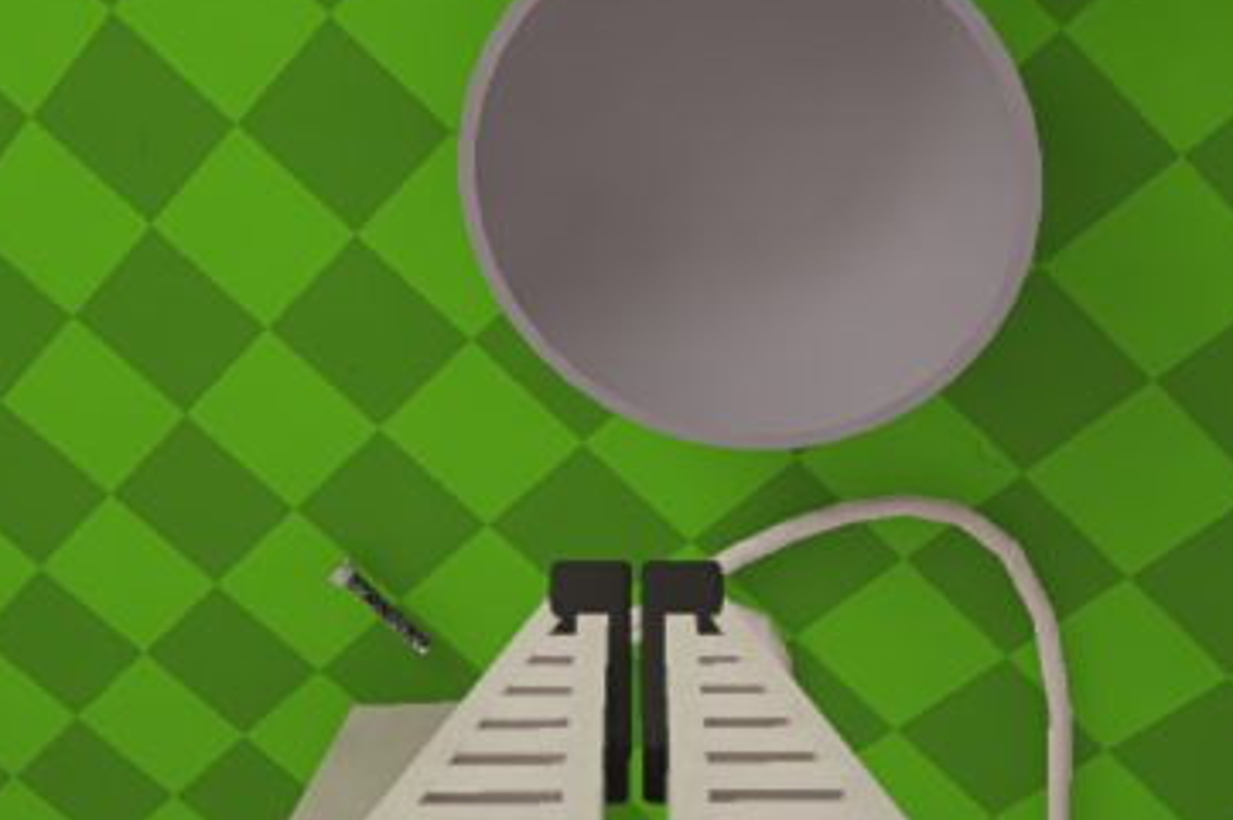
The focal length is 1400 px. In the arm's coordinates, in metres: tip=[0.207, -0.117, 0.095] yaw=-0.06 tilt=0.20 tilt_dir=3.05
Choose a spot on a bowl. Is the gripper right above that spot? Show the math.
Bowl: at (749, 172)
Spot straight below the gripper: (762, 203)
Offset right in the image ~ -0.003 m
Offset up in the image ~ 0.006 m
Image right, in the arm's axes = (cos(yaw), sin(yaw)) = (cos(-0.06), sin(-0.06)) = (0.998, -0.060)
Image up, in the arm's axes = (-sin(yaw), cos(yaw)) = (0.060, 0.998)
Move = offset right * image right + offset up * image up = -0.003 * (0.998, -0.060) + 0.006 * (0.060, 0.998) = (-0.003, 0.006) m
Target = tip + move = (0.207, -0.117) + (-0.003, 0.006) = (0.204, -0.111) m
Distance to move = sqrt((-0.003)**2 + 0.006**2) = 0.007 m
Lined up (within 0.02 m)? 0.007 < 0.02, so yes
